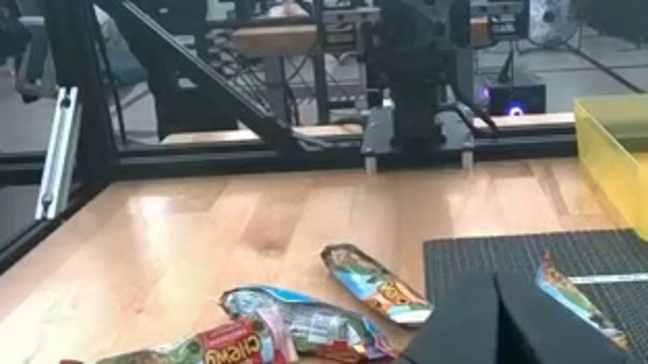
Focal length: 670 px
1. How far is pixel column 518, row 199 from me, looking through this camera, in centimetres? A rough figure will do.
The depth is 63 cm.
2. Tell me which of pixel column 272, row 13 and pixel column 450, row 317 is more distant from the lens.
Pixel column 272, row 13 sits farther back.
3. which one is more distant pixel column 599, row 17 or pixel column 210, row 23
I'd go with pixel column 599, row 17.
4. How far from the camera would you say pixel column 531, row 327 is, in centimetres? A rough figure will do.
About 8 cm from the camera.
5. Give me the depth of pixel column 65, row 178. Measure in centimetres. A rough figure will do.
Close to 75 cm.
